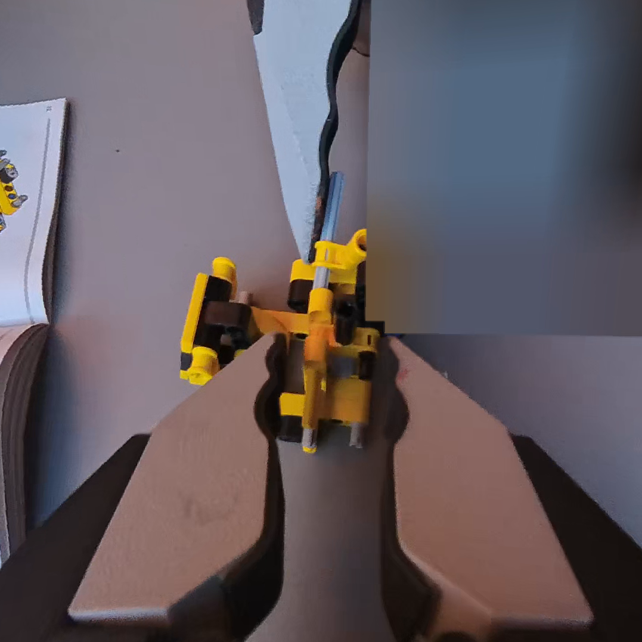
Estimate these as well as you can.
| depth order the point at (9,316) vs the point at (443,607) - farther | The point at (9,316). |
| depth at the point at (340,365) | 15.7 centimeters. |
| deeper of the point at (570,389) and the point at (249,497) | The point at (570,389). |
